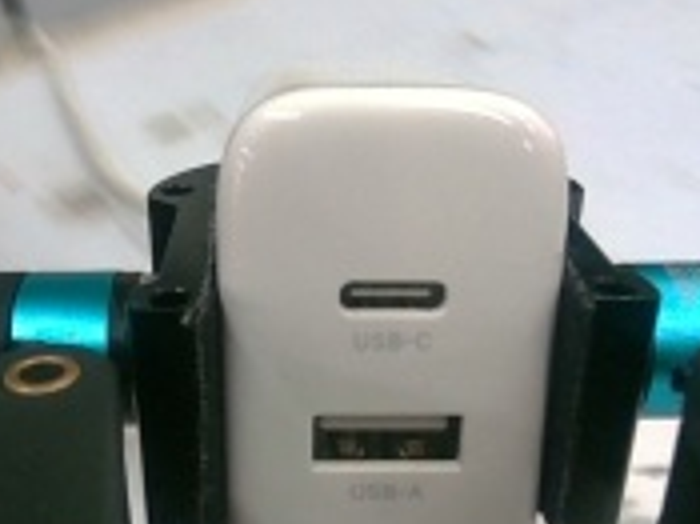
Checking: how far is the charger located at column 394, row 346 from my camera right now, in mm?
Its depth is about 74 mm.

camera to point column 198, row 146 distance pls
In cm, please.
The depth is 39.9 cm.

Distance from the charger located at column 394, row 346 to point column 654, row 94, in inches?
They're about 13.3 in apart.

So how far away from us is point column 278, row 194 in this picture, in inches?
It's 2.7 in away.

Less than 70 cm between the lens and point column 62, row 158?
Yes.

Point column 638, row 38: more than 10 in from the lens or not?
Yes.

